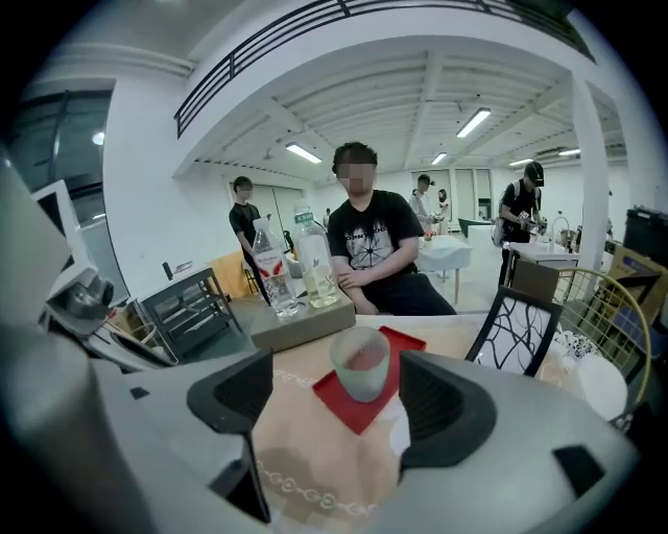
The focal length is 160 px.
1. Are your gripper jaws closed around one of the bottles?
No, they are open.
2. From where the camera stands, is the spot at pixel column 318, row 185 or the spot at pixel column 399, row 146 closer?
the spot at pixel column 399, row 146
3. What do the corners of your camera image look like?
The corners are dark, as in a wide fisheye view.
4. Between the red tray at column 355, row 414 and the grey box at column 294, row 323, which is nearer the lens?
the red tray
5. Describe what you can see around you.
You are at a table in a large white room with a railed upper level, and your gripper jaws are open in front of a translucent cup on a red tray. Two clear bottles stand on a flat grey box, and a person in a black T-shirt sits across the table. Other people are standing further back near tables.
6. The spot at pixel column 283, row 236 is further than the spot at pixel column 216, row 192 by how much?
166.6cm
